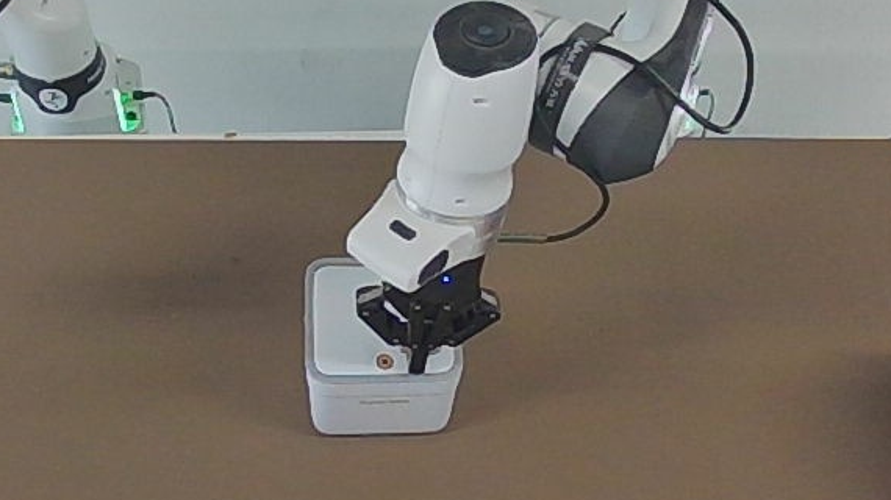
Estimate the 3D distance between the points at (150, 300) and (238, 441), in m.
0.213
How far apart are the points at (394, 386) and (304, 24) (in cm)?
115.0
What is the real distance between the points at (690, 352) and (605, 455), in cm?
17.2
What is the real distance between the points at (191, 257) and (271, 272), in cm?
9.8
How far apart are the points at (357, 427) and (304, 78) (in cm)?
116.7
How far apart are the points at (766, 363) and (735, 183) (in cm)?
27.3
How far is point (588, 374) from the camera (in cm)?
104.6
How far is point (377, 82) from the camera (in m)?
1.972
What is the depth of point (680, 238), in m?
1.160
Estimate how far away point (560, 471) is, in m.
0.974
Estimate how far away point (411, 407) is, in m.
0.935
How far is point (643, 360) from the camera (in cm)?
105.8
